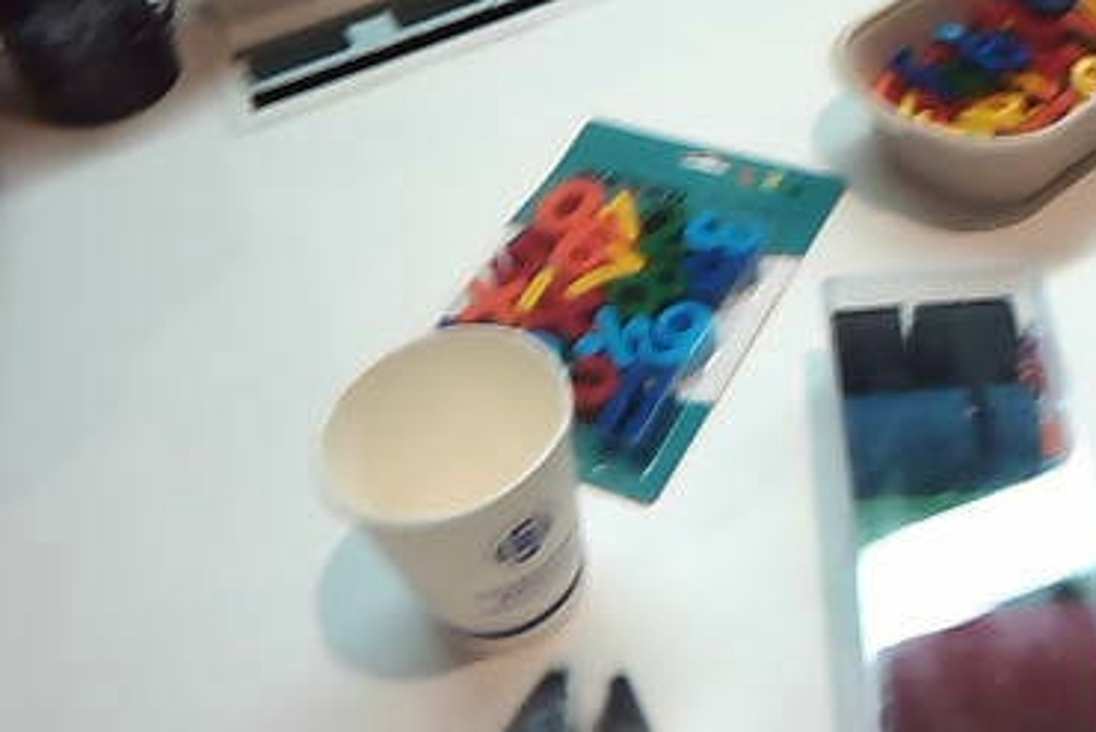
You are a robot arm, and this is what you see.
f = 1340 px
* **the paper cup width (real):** 2.8 inches
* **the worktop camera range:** 17.4 inches
